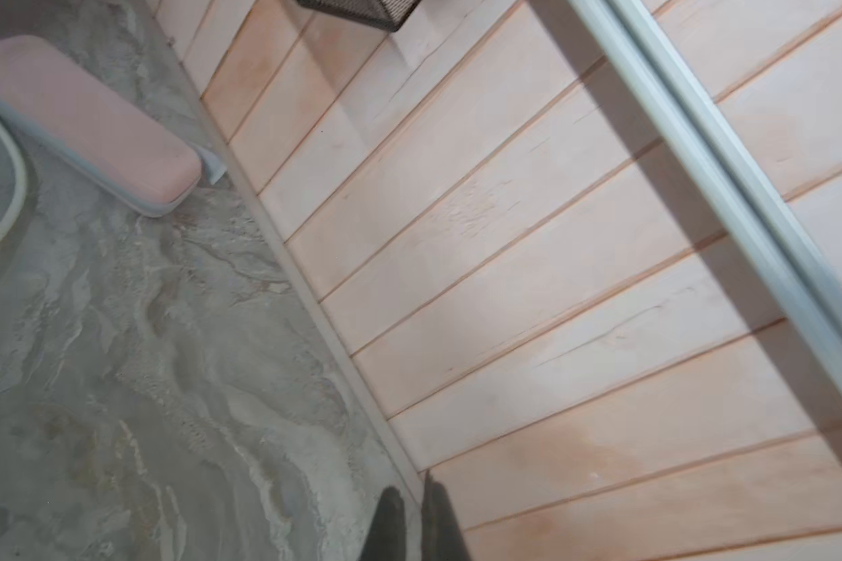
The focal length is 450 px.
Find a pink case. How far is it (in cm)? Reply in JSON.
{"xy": [31, 84], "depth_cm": 36.0}
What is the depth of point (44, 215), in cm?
35.7
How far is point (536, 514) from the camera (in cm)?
43.1
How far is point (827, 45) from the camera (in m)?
0.262
